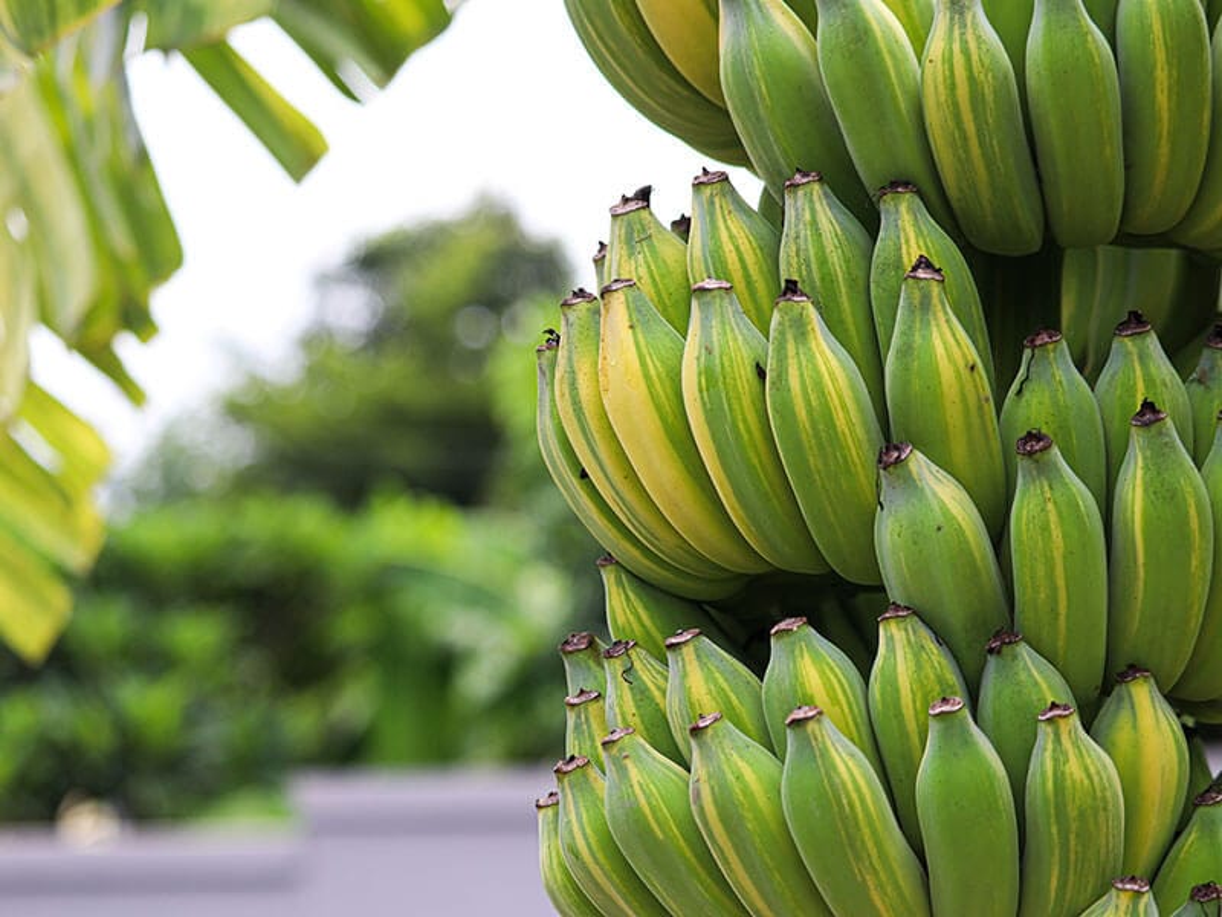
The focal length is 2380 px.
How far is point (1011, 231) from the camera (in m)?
0.946
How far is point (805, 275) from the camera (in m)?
0.925
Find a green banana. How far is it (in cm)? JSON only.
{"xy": [825, 434], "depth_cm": 89.6}
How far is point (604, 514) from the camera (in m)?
0.996
